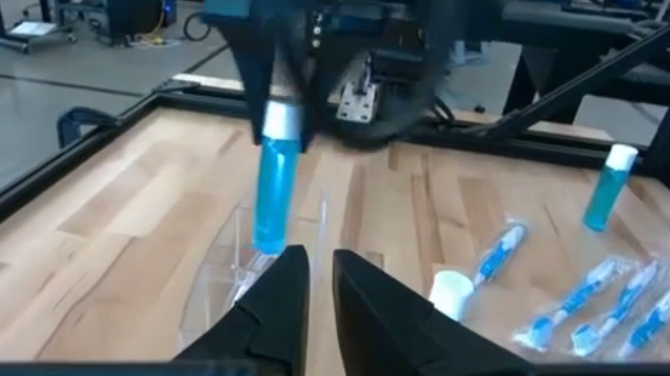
### Does the toothbrush located at (590, 338) lie left or right of the jaws?
right

### Would a 10 cm advance of the TCP along its approach vector fall short of the toothbrush located at (590, 338)?
yes

### Tell me whether the toothbrush located at (590, 338) is above or below the gripper axis in the wrist view, and how far.
15.9 cm down

### What's the left-right and up-down distance between where the gripper is pointing and the white cap located at (453, 286)?
9.0 cm to the right, then 9.0 cm down

